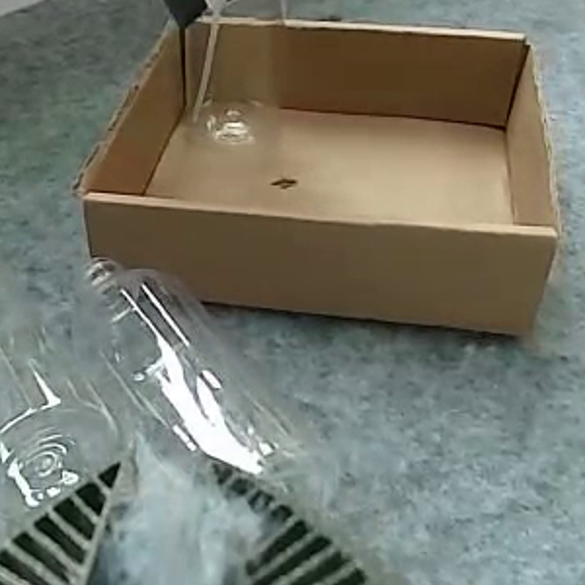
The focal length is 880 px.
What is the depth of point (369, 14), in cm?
49.3
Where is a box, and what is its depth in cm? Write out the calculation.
Location: (342, 272)
Edges: (103, 140), (556, 189)
Apparent span = sqrt((556 - 103)**2 + (189 - 140)**2) = 456 px
Actual span ~ 15.8 cm
Depth = focal length * actual span / apparent span = 880 * 15.8 / 456 = 30.5 cm
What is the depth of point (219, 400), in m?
0.277
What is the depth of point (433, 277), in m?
0.280
